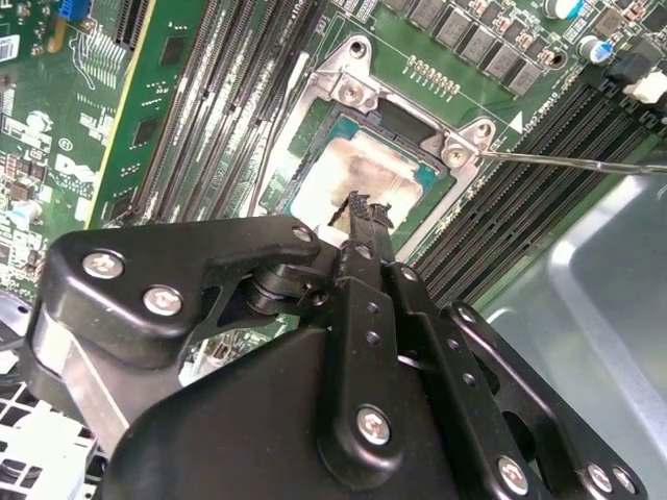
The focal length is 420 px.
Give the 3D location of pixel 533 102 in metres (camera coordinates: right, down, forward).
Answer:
(0.074, -0.053, 0.150)

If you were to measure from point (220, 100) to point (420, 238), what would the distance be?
9.9 cm

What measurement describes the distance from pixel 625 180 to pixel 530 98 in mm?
58

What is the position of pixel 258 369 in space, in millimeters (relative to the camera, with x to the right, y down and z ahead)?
(-12, 20, 69)

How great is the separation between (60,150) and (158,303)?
13.5 cm

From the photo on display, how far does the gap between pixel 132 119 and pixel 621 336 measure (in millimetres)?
180

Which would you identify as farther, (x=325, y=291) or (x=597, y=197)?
(x=597, y=197)

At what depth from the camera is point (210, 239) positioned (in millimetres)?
91

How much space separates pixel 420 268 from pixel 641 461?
10.1 cm

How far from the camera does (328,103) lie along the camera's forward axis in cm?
15.1

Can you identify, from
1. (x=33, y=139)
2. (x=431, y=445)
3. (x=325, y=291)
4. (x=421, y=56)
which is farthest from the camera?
(x=33, y=139)

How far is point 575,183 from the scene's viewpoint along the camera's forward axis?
167mm

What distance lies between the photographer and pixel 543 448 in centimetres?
9.1

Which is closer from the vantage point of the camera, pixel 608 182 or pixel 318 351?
pixel 318 351

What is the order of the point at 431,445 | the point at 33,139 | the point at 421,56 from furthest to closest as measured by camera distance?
the point at 33,139, the point at 421,56, the point at 431,445

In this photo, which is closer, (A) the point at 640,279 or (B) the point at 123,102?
(B) the point at 123,102

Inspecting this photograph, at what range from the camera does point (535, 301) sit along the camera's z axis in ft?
0.60

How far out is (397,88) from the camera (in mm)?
148

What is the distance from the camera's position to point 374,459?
2.25 inches

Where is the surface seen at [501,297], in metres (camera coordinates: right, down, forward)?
(0.083, 0.024, 0.200)

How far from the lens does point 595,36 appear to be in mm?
136

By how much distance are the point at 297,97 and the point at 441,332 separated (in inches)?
3.89

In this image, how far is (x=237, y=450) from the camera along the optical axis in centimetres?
5.5
